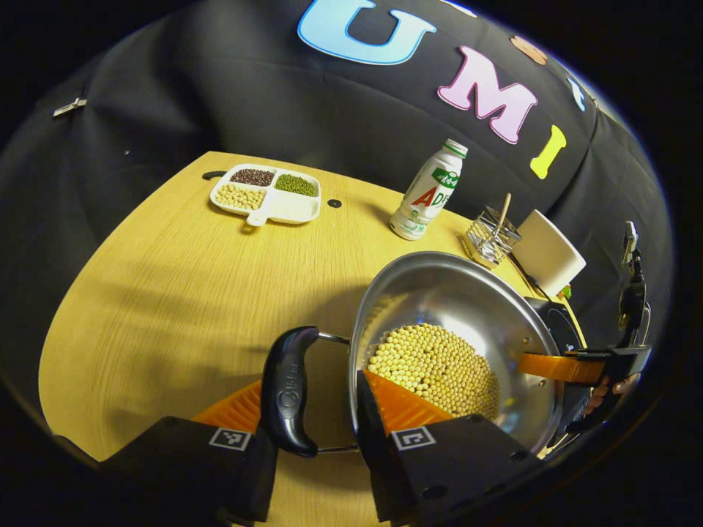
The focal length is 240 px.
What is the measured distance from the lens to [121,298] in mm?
127

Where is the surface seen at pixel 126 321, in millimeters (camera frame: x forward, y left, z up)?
(118, 181, -54)

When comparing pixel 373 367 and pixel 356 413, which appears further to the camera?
pixel 373 367

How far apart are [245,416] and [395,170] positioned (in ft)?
2.150

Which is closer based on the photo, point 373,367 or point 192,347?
point 192,347

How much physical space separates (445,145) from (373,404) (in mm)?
368

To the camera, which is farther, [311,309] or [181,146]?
[181,146]

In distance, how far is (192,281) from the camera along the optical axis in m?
0.179

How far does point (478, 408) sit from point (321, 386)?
0.172 metres

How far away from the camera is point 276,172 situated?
356 millimetres

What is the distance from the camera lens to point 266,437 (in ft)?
0.207

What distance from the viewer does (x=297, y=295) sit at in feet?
0.727

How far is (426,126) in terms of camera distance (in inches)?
19.75

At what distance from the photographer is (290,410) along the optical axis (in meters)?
0.074

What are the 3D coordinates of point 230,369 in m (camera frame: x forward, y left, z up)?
(0.141, 0.088, -0.091)

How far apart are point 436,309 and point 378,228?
0.193 m

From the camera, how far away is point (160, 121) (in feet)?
0.949
